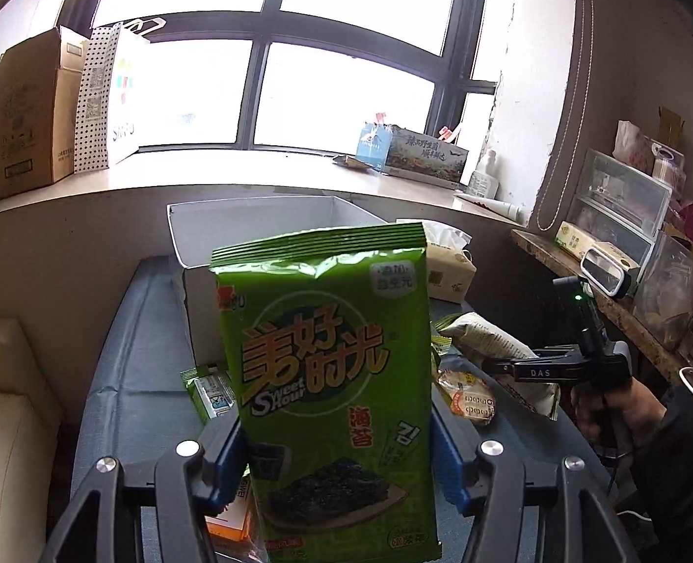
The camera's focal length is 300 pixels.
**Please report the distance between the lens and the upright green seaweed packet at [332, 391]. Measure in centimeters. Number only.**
8.8

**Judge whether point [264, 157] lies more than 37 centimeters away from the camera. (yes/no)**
yes

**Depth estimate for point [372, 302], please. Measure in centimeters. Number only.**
9.1

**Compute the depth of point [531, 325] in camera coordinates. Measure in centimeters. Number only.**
101.7

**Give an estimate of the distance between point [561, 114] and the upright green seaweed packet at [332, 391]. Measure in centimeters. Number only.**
93.7

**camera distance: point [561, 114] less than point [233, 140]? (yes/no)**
yes

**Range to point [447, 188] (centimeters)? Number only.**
97.4

